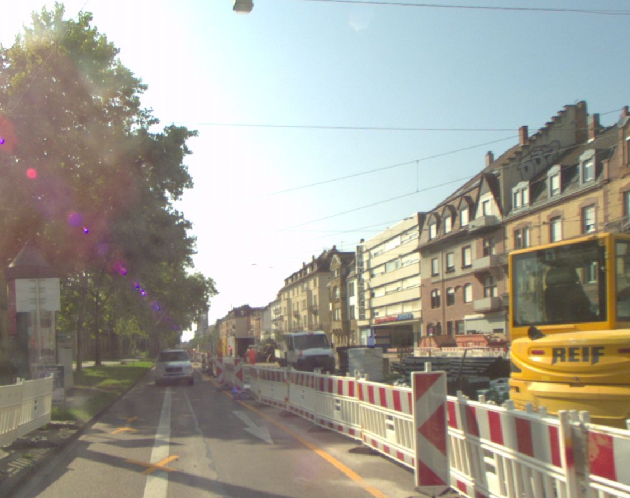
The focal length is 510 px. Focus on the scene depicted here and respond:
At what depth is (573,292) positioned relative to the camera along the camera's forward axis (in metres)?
6.01

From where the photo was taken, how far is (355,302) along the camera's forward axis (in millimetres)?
81502

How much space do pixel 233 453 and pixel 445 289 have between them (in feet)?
167

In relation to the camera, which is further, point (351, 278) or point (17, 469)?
point (351, 278)

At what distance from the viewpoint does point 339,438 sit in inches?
316

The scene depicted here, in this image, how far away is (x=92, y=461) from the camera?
6963 millimetres

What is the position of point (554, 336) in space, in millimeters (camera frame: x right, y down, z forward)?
(2439, 975, 5993)

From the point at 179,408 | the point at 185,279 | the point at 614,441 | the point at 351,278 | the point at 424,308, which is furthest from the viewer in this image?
the point at 351,278

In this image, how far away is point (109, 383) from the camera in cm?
2348

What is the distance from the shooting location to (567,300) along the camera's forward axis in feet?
20.2

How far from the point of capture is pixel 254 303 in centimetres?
1596

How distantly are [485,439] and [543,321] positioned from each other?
2.62m

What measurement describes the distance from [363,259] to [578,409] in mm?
72288

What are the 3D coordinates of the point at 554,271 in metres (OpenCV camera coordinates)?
(2.73, 0.35, 6.93)

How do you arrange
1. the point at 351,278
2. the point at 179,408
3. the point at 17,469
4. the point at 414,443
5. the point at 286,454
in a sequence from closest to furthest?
the point at 414,443, the point at 17,469, the point at 286,454, the point at 179,408, the point at 351,278

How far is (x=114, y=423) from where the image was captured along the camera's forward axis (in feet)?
36.4

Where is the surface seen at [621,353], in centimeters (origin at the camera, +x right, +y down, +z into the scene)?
(268, 100, 523)

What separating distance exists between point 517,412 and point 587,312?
1.21 metres

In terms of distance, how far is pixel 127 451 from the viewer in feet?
25.5

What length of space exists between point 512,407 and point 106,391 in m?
17.1

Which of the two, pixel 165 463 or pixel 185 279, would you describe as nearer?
pixel 165 463

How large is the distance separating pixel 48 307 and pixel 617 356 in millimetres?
10199

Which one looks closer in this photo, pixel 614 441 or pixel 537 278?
pixel 614 441
